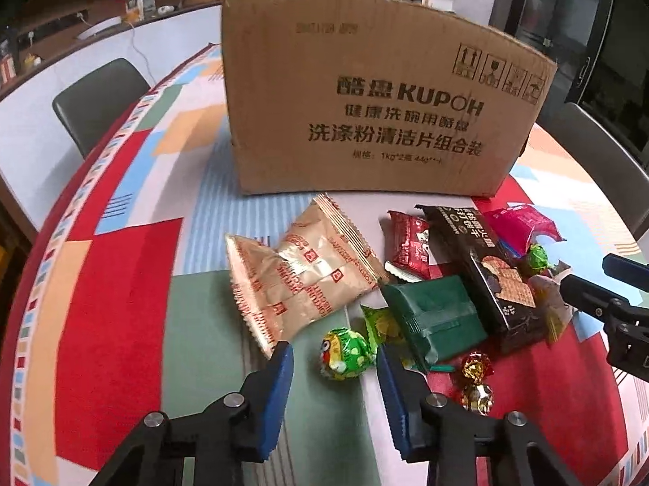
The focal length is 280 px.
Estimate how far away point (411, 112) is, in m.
0.152
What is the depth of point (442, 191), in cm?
21.7
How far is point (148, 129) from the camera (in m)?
0.275
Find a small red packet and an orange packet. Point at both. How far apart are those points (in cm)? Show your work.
Small red packet: at (408, 264), depth ≈ 16.1 cm
Orange packet: at (321, 264), depth ≈ 13.7 cm
Difference in the image plane ≈ 5.1 cm
Depth difference = 16.1 - 13.7 = 2.4 cm
Straight-line distance = √(difference in the image plane² + depth difference²) = √(5.1² + 2.4²) = 5.6 cm
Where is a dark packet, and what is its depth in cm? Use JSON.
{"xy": [503, 298], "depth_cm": 14.5}
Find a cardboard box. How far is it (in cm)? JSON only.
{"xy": [349, 90], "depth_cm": 13.6}
